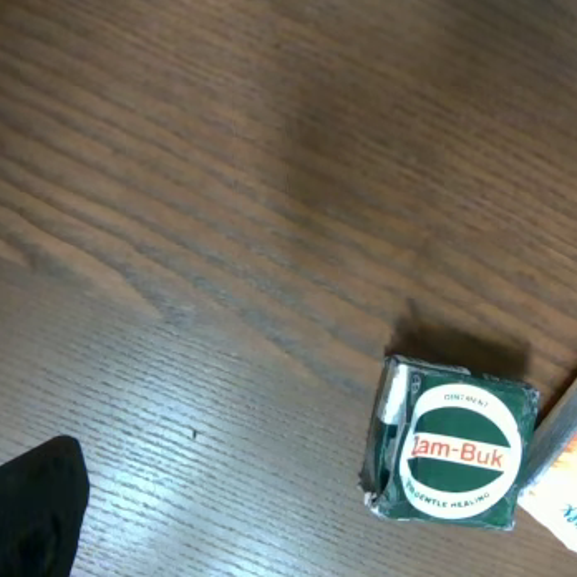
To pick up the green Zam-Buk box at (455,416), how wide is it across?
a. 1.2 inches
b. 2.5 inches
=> b.
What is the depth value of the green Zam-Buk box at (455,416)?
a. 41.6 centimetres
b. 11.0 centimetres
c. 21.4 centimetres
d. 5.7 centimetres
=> c.
